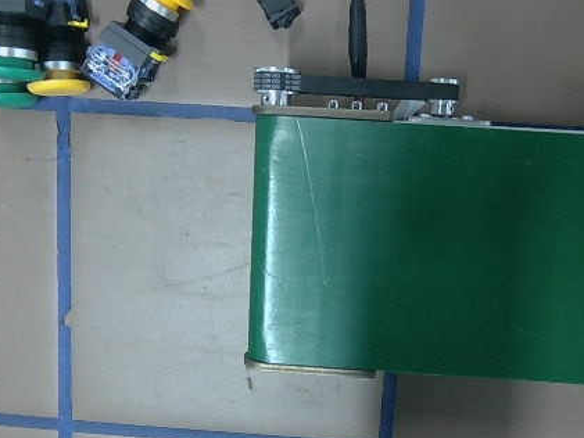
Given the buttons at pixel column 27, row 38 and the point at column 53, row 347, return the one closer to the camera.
buttons at pixel column 27, row 38

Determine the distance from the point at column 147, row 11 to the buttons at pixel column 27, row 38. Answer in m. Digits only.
0.074

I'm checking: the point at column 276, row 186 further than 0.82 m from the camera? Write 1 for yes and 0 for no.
0

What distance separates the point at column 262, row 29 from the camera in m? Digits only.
0.437

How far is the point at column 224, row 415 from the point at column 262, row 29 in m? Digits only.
0.278

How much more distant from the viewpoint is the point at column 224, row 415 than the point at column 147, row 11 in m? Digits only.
0.065

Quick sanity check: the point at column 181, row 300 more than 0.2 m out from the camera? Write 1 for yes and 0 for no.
1

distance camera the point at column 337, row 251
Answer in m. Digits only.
0.380

